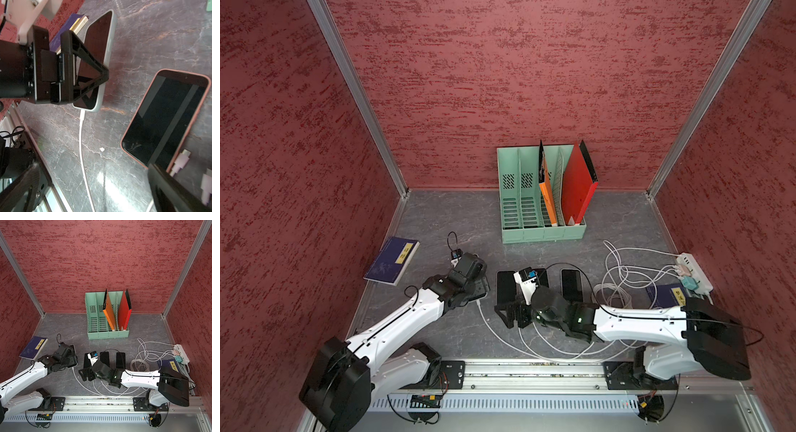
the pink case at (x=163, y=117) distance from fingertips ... 14.1 centimeters
